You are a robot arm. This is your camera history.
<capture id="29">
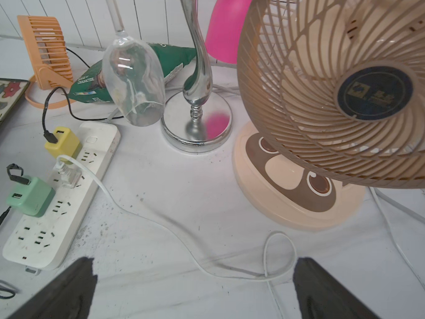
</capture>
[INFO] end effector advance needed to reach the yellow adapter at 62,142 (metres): 0.225
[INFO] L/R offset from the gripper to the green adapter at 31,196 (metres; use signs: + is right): -0.223
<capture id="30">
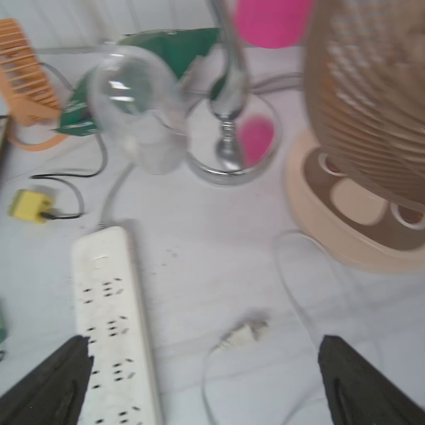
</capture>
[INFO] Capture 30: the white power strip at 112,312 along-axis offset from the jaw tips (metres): 0.141
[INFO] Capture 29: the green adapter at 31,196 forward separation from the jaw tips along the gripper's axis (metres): 0.156
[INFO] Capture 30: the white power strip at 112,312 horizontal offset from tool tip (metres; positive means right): -0.118
